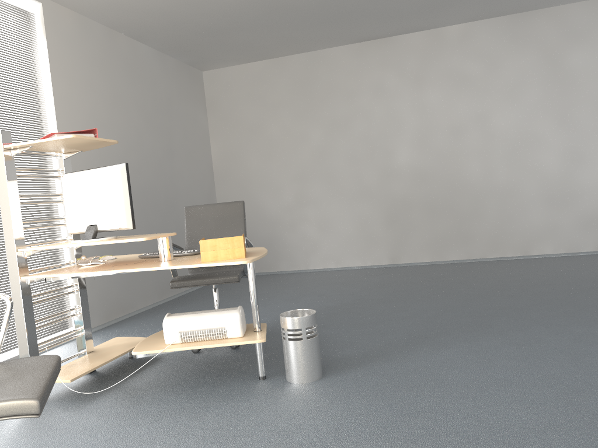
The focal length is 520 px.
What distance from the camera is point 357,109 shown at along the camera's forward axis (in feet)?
22.6

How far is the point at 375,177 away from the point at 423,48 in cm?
175

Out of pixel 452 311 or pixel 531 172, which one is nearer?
pixel 452 311

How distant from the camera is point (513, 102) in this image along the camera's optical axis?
20.9ft

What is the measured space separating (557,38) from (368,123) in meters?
2.43

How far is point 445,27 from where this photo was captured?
6.52 m

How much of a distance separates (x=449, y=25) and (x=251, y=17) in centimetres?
259

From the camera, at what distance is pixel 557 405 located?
2.25 meters

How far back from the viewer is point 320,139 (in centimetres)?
705

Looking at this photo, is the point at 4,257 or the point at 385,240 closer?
the point at 4,257

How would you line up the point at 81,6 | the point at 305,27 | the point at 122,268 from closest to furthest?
1. the point at 122,268
2. the point at 81,6
3. the point at 305,27

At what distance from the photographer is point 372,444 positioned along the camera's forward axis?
207 centimetres

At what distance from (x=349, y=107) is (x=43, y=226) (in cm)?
464

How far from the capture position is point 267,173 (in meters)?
7.30

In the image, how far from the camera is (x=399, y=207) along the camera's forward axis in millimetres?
6830

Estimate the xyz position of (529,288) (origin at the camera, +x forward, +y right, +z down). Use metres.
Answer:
(4.67, 2.08, 0.58)

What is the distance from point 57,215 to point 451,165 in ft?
15.1

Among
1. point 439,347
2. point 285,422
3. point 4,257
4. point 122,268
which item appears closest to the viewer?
point 285,422

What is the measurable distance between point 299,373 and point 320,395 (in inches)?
9.1

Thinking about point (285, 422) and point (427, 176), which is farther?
point (427, 176)

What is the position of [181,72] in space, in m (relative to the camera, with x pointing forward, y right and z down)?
(6.85, -1.55, -2.01)

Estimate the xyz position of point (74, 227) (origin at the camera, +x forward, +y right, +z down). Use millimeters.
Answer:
(3064, -1329, 19)

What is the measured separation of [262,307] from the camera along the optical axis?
5.04 m
